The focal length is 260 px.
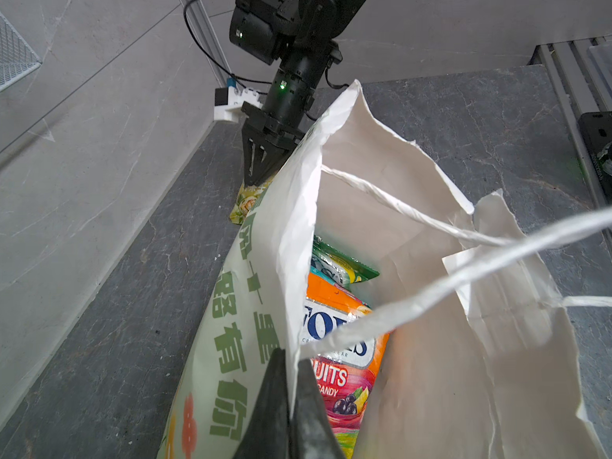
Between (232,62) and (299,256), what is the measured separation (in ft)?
2.593

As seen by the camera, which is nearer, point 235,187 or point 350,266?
point 350,266

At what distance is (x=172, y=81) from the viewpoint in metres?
0.590

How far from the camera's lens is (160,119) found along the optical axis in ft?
1.872

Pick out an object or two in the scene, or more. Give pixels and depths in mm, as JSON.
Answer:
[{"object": "green packet", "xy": [344, 266], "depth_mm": 269}]

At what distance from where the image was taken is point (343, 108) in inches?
5.42

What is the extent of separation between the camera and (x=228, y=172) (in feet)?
1.829

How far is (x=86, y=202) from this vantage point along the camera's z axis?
45.4cm

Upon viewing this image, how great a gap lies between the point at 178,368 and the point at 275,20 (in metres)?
0.424

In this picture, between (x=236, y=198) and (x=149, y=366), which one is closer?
(x=149, y=366)

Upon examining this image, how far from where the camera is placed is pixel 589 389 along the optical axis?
259 mm

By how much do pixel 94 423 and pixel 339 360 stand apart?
0.354 m

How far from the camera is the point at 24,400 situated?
376 millimetres

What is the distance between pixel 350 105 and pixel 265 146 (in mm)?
221

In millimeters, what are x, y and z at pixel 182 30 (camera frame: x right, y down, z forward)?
(-302, -452, 601)

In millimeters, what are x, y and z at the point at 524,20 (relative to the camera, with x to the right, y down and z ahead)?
(417, -375, 512)

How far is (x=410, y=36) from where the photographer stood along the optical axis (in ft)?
1.881
